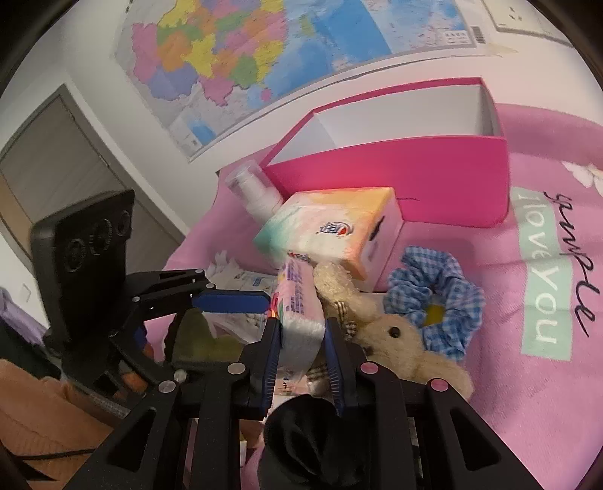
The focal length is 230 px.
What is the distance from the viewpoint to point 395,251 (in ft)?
0.673

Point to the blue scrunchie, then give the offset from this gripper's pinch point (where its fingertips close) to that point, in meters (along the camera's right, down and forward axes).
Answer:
(437, 298), offset (0.089, -0.014, 0.007)

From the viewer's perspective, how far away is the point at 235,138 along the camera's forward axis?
21.25 inches

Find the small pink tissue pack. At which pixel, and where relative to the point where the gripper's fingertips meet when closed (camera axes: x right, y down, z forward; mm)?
[302, 302], offset (-2, -16, -2)

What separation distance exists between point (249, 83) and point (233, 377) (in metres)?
0.527

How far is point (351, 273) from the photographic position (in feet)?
0.579

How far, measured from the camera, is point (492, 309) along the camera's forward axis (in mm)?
123

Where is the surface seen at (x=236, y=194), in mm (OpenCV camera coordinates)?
(-78, -82, 255)

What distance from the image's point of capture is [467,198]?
0.152 meters

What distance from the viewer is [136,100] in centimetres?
54.6

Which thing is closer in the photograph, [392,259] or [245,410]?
[245,410]

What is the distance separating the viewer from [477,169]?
0.124 metres

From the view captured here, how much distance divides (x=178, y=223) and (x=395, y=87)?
1.504 m

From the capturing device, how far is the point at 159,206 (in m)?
1.269

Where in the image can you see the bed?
[528, 377]

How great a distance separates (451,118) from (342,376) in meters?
0.336

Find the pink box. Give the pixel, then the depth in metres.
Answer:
[396,177], 0.180 metres

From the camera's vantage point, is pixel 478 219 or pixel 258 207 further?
pixel 258 207

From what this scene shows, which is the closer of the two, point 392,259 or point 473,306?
point 473,306

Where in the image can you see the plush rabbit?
(396, 336)

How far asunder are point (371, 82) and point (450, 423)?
0.418 meters

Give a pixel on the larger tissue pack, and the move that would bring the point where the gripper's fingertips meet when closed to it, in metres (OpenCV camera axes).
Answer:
[332, 230], offset (0.022, -0.064, 0.052)

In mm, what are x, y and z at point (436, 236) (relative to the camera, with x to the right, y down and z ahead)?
(124, -26, 190)
